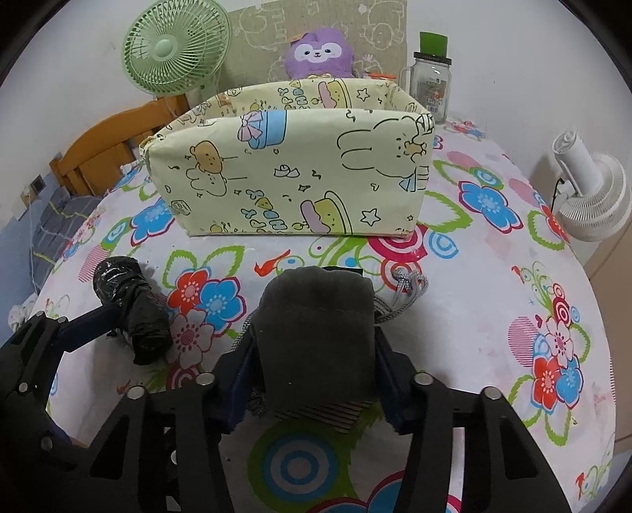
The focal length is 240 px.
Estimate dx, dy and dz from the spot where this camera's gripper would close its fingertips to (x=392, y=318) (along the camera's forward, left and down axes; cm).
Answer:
(0.8, -4.5, -0.8)

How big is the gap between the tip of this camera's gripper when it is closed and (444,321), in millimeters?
81

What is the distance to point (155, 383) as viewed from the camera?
12.2 cm

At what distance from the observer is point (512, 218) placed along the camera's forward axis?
187 millimetres

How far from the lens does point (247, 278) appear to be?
0.17 meters

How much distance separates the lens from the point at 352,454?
95 mm

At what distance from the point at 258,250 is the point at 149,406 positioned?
0.14m

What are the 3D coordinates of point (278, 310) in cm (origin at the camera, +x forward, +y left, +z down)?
(9.3, 1.4, 1.6)

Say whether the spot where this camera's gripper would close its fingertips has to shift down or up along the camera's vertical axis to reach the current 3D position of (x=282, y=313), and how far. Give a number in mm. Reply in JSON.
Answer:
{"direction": "up", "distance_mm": 20}

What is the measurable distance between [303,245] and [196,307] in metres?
0.09

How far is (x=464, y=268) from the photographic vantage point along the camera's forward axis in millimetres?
156

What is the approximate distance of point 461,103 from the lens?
0.40 metres

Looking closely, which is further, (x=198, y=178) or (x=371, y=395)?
(x=198, y=178)

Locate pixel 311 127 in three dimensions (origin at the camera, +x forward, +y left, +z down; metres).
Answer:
(0.112, 0.002, -0.075)

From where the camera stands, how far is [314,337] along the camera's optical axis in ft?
0.29

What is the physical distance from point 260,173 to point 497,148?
0.42 meters

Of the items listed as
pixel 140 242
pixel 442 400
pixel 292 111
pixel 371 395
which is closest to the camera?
pixel 442 400

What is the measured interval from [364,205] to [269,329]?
103 mm

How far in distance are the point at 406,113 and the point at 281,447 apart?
18.6cm

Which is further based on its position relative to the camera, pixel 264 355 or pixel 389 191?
pixel 389 191

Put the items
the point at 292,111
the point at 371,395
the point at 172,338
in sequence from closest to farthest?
the point at 371,395 → the point at 292,111 → the point at 172,338

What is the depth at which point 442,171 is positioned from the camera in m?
0.24

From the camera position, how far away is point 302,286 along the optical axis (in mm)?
96

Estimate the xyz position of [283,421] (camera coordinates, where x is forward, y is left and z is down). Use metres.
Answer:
(0.109, 0.016, 0.079)

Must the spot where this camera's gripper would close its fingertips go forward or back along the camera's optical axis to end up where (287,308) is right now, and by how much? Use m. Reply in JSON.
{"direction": "back", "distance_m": 0.036}

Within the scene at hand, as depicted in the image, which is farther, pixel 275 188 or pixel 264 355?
pixel 275 188

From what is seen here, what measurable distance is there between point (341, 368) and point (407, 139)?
11.9cm
